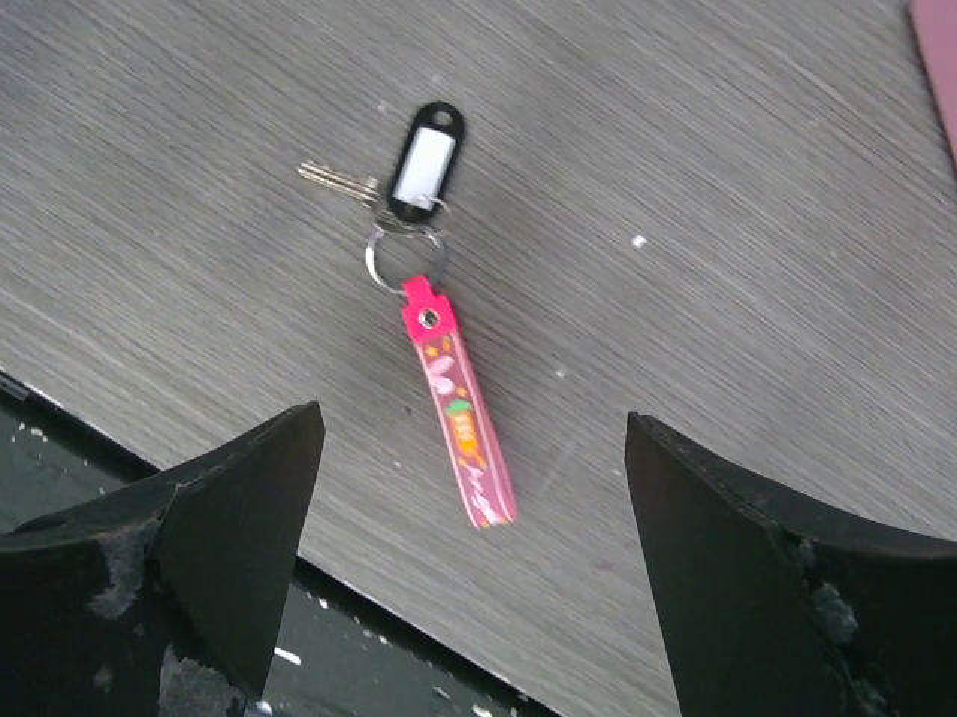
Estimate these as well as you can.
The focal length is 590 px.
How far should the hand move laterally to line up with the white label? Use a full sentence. Compared with the fingertips, the white label sits off to the side by 0.018 metres to the left.
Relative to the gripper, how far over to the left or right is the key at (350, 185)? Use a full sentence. I need to move sideways to line up with the key at (350, 185), and the move is 0.048 metres to the left.
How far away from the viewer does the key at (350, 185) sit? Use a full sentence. The key at (350, 185) lies at roughly 0.228 metres from the camera.
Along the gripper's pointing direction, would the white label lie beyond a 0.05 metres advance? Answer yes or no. Yes.
